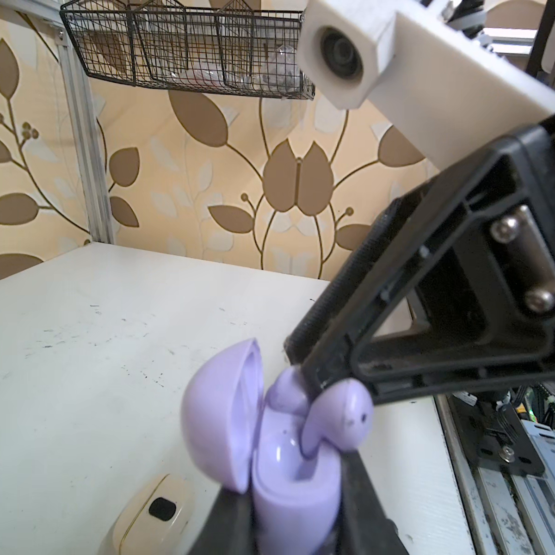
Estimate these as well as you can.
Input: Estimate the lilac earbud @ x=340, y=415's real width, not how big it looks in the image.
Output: My estimate is 1.8 cm.
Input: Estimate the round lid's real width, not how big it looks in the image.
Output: My estimate is 2.1 cm.
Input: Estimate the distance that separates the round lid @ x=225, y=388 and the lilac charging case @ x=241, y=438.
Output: They're about 1.1 cm apart.
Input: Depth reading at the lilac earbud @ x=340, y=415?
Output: The camera is 8.2 cm from the lilac earbud @ x=340, y=415.
